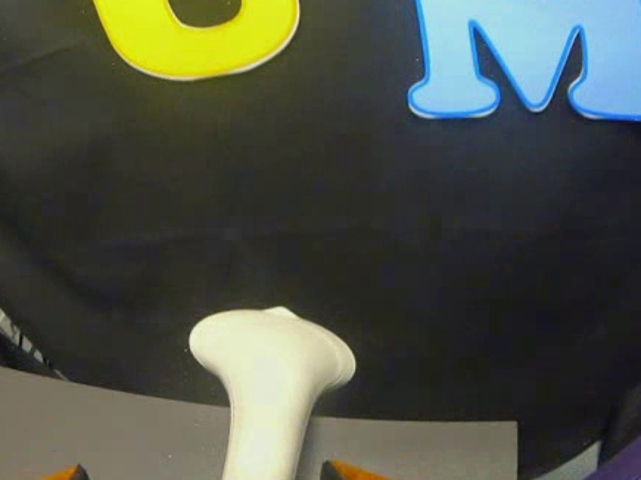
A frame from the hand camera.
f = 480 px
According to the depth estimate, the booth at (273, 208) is 69.0 centimetres from the camera.
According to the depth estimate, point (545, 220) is 65.7 centimetres from the camera.
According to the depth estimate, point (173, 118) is 61.6 centimetres from the camera.
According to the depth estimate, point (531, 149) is 59.6 centimetres from the camera.
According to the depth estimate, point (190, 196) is 68.9 centimetres from the camera.
